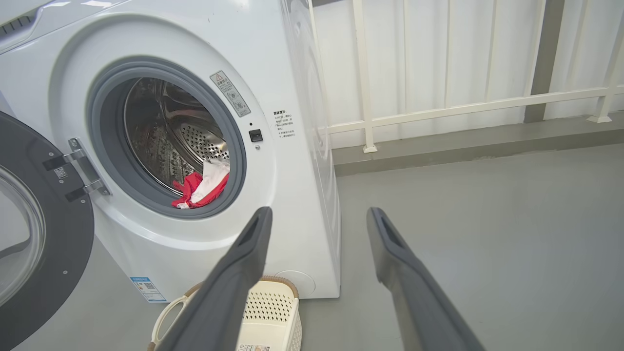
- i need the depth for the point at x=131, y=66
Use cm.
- 39.6 centimeters from the camera.
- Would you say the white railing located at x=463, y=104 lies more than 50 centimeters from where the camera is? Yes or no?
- Yes.
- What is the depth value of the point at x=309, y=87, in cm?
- That's 49.2 centimeters.
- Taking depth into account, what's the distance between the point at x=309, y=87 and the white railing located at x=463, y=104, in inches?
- roughly 38.9 inches
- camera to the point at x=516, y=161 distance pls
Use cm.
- The camera is 101.4 centimeters from the point at x=516, y=161.
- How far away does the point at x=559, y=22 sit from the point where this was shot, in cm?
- Estimated at 89.3 centimeters.
